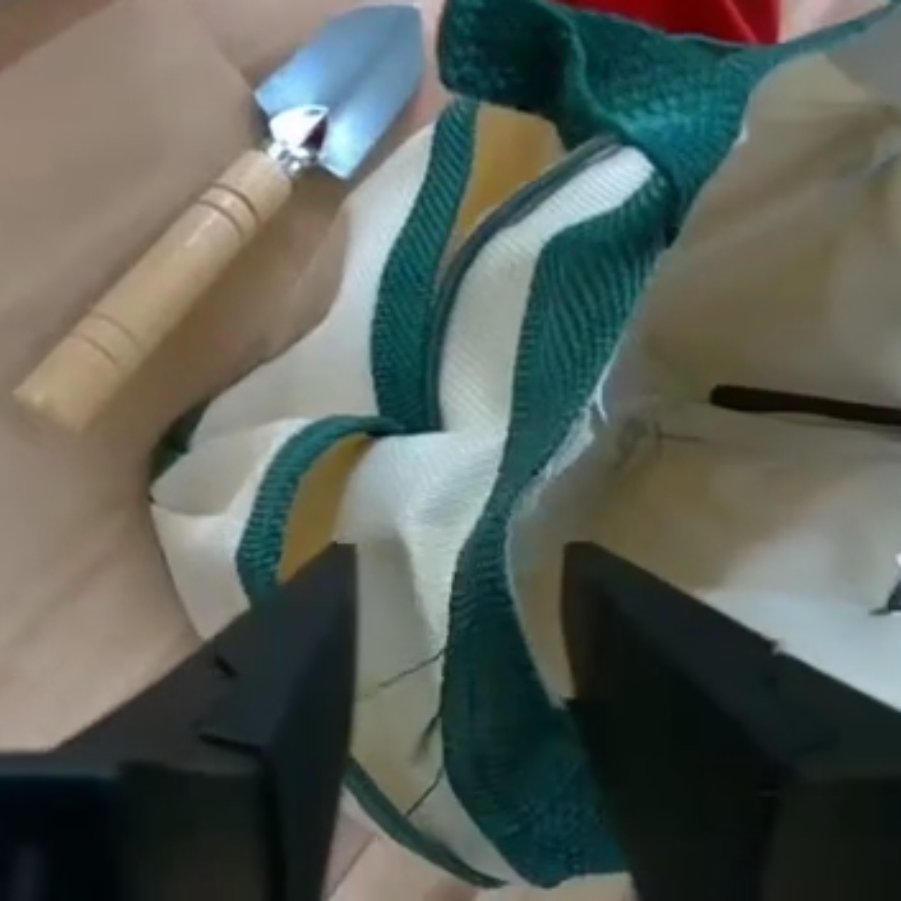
### If the photo were flipped horizontally, which side would the bag at <613, 302> be on, left or right? Return JSON.
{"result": "left"}

### To push the wooden tool handle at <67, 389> toward the gripper, which side of it should your hand go on, right or left, as seen from the camera? Return JSON.
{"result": "left"}

### If a plan requires the wooden tool handle to be right of the gripper in the camera view, is that requirement met? Return JSON.
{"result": "no"}

